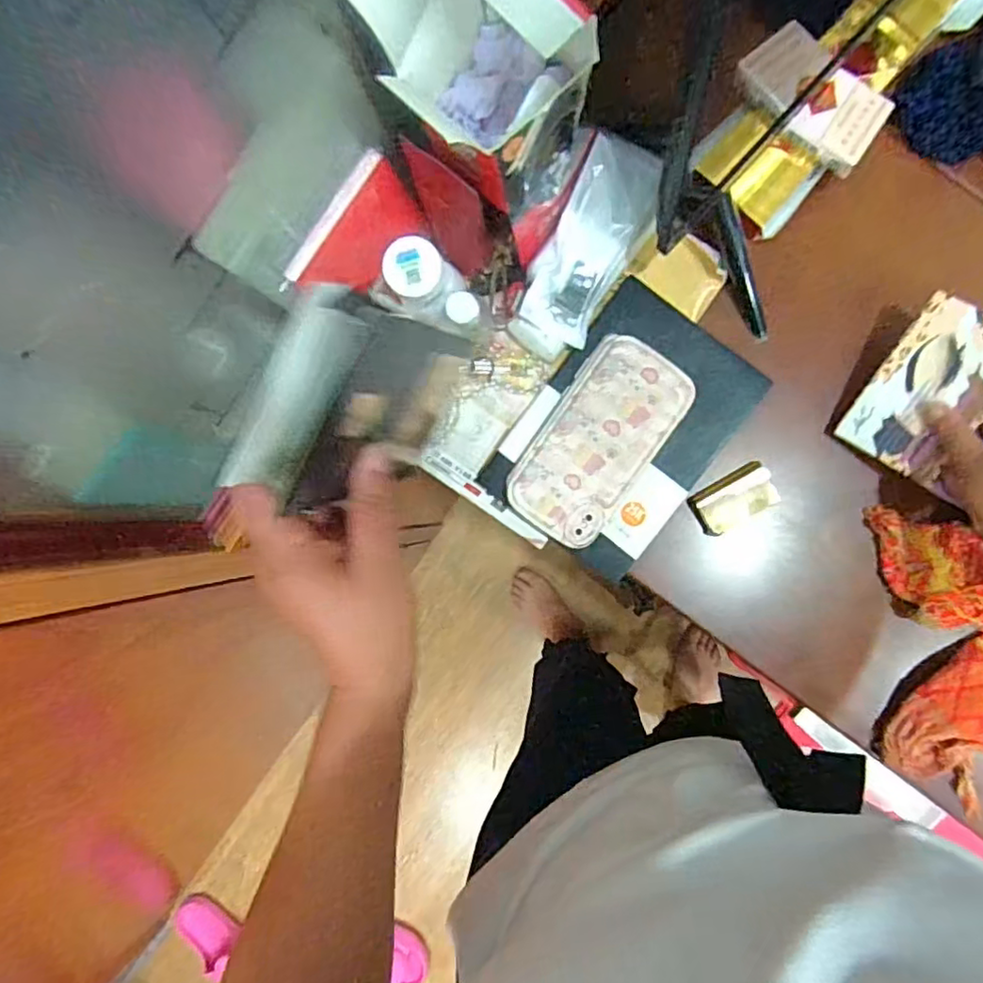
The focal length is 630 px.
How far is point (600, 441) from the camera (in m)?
0.487
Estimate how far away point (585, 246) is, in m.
0.460
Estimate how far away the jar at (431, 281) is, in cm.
44.3
